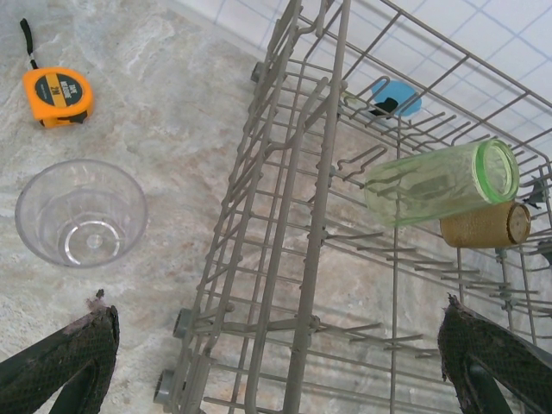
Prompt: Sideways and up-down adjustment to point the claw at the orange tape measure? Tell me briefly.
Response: Shift it 0.217 meters to the left and 0.020 meters up.

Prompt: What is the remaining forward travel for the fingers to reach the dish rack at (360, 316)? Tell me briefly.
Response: The dish rack: 0.230 meters.

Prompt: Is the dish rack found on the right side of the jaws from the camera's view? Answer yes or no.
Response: yes

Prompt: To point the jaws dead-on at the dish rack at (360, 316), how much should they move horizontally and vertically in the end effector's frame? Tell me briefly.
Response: Go 0.101 meters to the right and 0.228 meters down.

